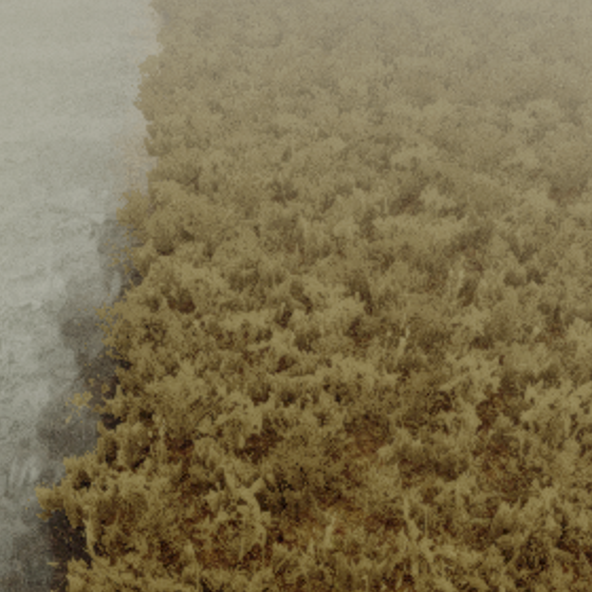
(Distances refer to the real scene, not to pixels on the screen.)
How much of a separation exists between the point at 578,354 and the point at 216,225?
403 cm

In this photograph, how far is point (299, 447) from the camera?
17.3 ft

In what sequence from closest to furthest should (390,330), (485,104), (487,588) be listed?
(487,588), (390,330), (485,104)

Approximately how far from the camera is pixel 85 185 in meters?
10.1

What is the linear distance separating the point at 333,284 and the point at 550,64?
8490 mm

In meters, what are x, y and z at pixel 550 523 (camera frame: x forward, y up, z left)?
(5.23, -1.55, -1.70)

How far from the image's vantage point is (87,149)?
11.2 meters

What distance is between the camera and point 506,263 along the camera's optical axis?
8042 millimetres

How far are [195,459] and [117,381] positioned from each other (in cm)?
140

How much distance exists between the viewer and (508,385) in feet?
22.3

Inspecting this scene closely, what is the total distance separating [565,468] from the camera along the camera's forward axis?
17.7 feet

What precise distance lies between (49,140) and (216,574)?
9360 millimetres

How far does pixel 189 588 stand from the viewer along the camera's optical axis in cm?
463

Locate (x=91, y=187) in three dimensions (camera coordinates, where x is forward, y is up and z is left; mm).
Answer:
(10079, 1713, 3211)

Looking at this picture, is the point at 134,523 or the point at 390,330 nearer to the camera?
the point at 134,523

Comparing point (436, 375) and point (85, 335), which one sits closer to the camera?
point (436, 375)

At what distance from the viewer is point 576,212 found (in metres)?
8.55

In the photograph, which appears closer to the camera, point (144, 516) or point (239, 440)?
point (144, 516)

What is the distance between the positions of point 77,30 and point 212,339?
45.5ft

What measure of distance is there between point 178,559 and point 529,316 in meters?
4.17

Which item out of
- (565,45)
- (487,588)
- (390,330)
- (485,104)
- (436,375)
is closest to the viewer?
(487,588)

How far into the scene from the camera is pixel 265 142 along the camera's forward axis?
10770 millimetres

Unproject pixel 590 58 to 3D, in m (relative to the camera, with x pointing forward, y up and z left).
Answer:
(13.08, 4.37, -5.19)
